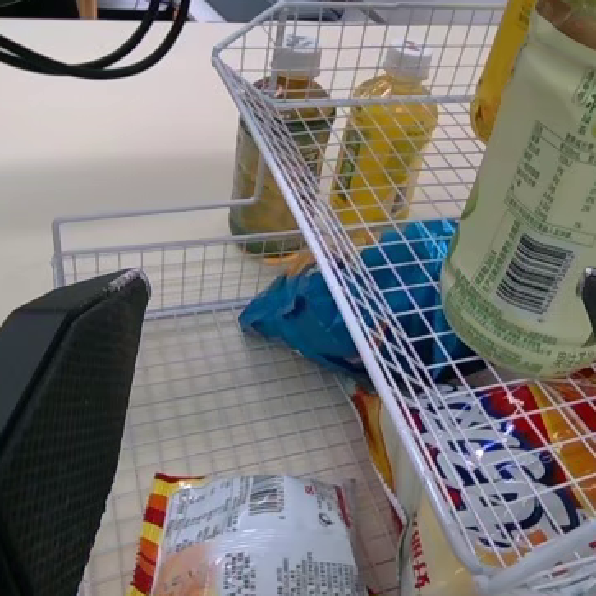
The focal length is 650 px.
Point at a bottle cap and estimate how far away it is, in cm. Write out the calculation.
Position in the image: (406, 58)
Opposite edges: (385, 55), (430, 61)
Size in the image = √((430 - 385)² + (61 - 55)²) = 45 px
Physical size ≈ 2.9 cm
Distance from the camera = focal length · physical size / size in the image = 650 · 2.9 / 45 = 41.9 cm
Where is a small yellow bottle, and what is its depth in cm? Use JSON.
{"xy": [388, 135], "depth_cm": 41.1}
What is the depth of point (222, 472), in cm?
31.6
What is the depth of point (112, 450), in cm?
8.4
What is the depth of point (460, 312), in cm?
20.2
